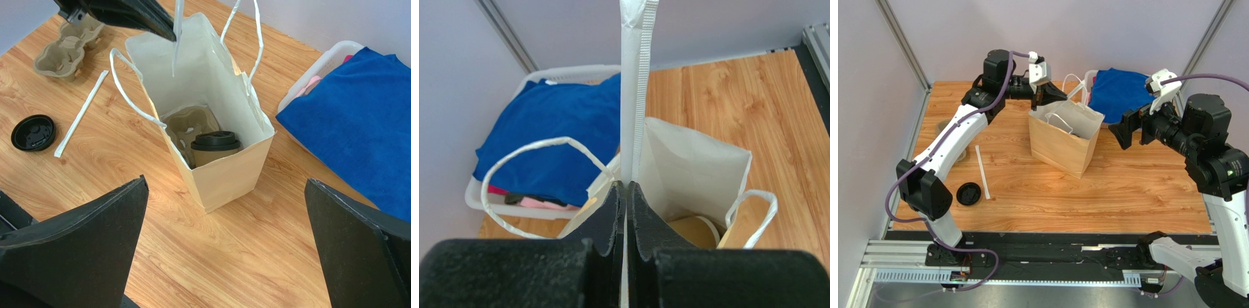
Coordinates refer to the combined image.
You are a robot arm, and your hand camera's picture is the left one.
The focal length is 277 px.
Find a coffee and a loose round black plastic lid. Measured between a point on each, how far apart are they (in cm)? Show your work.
Coffee: pixel (215, 143), depth ≈ 47.1 cm
Loose round black plastic lid: pixel (32, 133), depth ≈ 60.0 cm
Gap across the image ≈ 40.9 cm
Depth gap = 60.0 - 47.1 = 12.9 cm
Total distance = √(gap across the image² + depth gap²) = √(40.9² + 12.9²) = 42.9 cm
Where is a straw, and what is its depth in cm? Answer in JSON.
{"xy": [177, 39], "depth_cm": 27.1}
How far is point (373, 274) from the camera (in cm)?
8.0
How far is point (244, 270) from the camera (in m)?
0.51
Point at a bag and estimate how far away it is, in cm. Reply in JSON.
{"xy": [227, 176], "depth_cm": 38.0}
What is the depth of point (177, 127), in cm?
59.6
